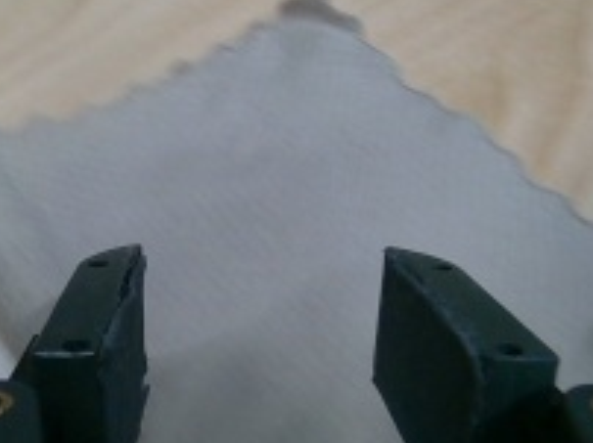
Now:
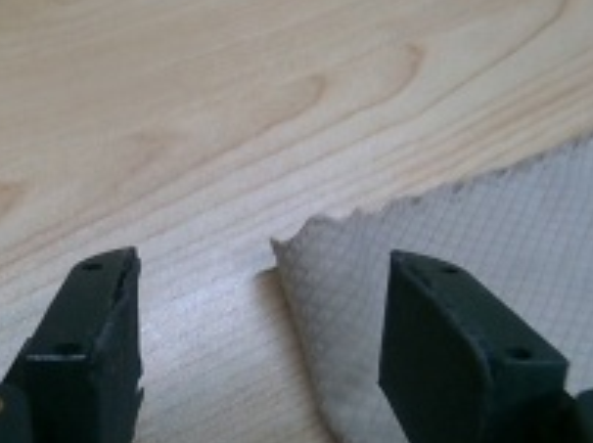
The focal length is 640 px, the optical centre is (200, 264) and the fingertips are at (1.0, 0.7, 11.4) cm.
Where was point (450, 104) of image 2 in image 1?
[120, 25]
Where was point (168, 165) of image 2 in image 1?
out of view
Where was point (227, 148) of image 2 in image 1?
out of view
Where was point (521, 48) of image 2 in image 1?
out of view
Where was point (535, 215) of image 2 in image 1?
[200, 113]
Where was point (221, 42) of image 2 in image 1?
out of view
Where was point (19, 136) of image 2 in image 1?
out of view
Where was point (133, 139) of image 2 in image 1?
out of view
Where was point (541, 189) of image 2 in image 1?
[205, 87]
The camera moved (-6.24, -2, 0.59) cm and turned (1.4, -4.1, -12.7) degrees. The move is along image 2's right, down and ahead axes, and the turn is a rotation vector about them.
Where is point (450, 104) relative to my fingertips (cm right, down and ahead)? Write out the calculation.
Match in image 1: (120, 25)
Lens distortion: small
Corrected for the turn = (120, 25) rotated by (-1.4, 4.1, 12.7) degrees = (218, 37)
Shift in x = 218 - 450 = -232 px
Pixels from centre = 218 - 200 = 18 px
Depth = (focal length × move right - pixels from centre × move ahead) / shift = (640 × (-6.24) - 18 × 0.59) / (-232) = (-3993.6 - 10.62) / (-232) = -4004.22 / (-232) = 17.3 cm
Right of the camera = (x - centre x) × depth / focal length = (450 - 200) × 17.3 / 640 = 6.8 cm
Down from the camera = (y - centre y) × depth / focal length = (104 - 264) × 17.3 / 640 = -4.3 cm
Offset = (right, down, depth) - fingertips = (6.8, -4.3, 17.3) - (1.0, 0.7, 11.4) = (5.8, -5.0, 5.9) cm
Would closing now pinch that exact spot? no
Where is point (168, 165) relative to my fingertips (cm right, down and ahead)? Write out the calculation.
Match in image 1: out of view, so can't triangulate
Estimated depth ≈ 14.9 cm
Right of the camera = (x - centre x) × depth / focal length = (168 - 200) × 14.9 / 640 = -0.7 cm
Down from the camera = (y - centre y) × depth / focal length = (165 - 264) × 14.9 / 640 = -2.3 cm
Offset = (right, down, depth) - fingertips = (-0.7, -2.3, 14.9) - (1.0, 0.7, 11.4) = (-1.7, -3.0, 3.5) cm
Would closing now pinch that exact spot? no
